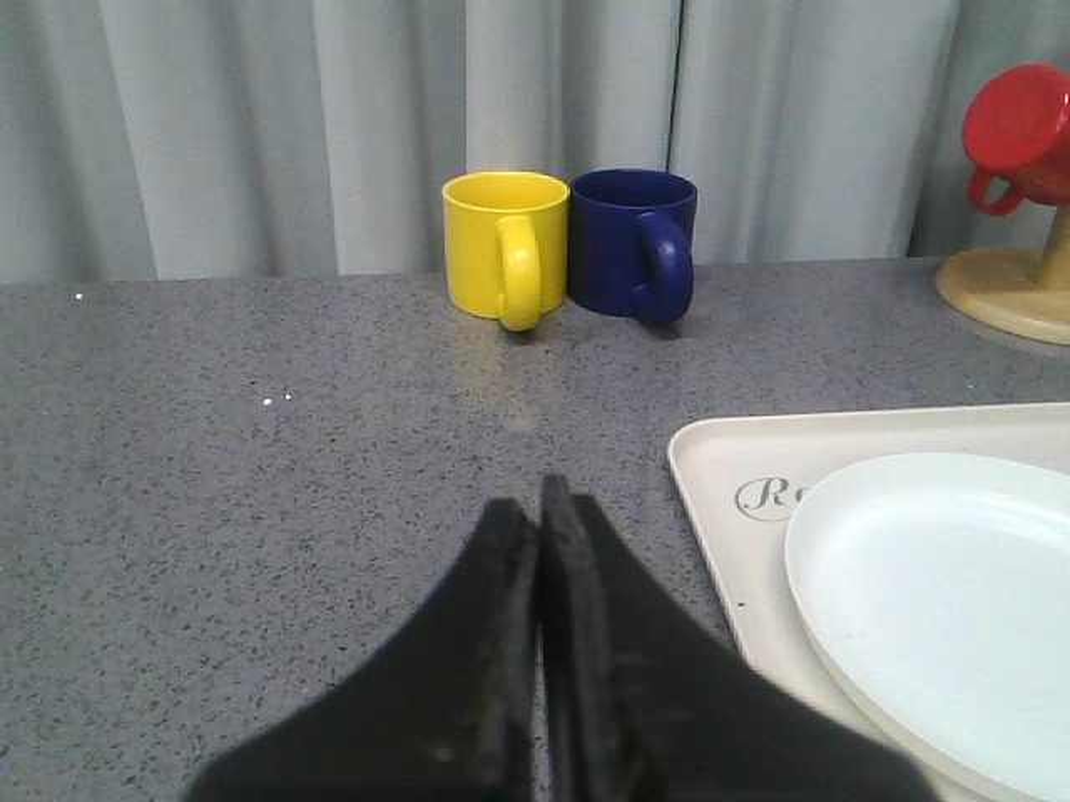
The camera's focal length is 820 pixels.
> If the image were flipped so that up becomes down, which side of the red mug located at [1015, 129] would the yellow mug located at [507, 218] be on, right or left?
left
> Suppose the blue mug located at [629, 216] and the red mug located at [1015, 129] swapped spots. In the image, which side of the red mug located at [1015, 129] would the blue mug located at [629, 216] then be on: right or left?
right
